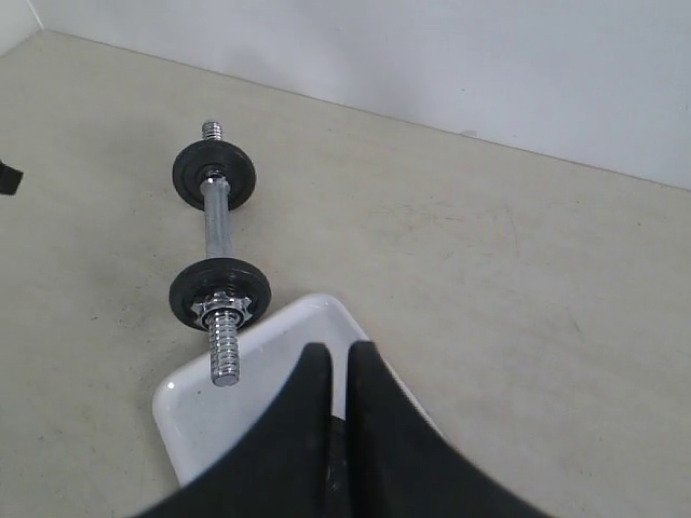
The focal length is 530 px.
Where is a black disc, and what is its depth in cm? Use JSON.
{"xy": [209, 275], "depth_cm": 46.5}
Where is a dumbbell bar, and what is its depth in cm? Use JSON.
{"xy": [219, 294], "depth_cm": 47.2}
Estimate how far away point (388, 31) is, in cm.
63.2
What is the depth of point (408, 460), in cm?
7.2
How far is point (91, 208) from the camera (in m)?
0.675
